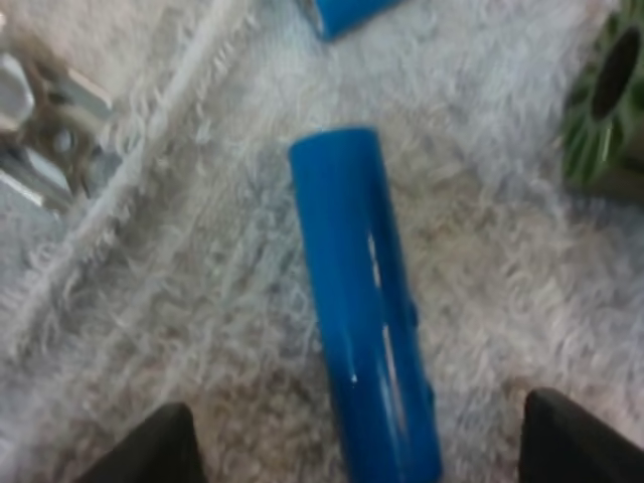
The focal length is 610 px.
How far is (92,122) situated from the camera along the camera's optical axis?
0.120 m

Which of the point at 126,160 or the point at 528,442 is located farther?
the point at 126,160

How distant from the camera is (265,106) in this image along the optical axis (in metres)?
0.127

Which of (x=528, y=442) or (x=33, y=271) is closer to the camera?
(x=528, y=442)

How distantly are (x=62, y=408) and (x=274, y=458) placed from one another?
0.043 metres

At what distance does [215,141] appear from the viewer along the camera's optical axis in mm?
126

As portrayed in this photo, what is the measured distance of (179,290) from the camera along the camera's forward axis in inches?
4.88

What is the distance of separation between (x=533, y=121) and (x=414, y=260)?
0.038 m

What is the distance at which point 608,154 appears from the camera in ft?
0.340

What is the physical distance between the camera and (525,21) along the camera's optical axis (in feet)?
0.423

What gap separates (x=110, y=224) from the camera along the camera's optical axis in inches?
4.85

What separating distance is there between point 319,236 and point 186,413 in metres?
0.039

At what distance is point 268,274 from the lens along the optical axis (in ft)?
0.409

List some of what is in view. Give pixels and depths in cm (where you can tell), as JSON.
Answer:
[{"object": "blue cylinder", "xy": [364, 302], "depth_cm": 11.1}, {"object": "green ring", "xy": [610, 101]}, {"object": "white mat", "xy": [201, 332], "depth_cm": 12.4}]

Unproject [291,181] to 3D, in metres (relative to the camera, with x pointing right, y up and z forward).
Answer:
(-0.009, 0.015, 0.126)

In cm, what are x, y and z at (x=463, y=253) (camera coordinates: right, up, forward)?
(2.6, 0.0, 12.6)

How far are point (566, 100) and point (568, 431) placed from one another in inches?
2.91
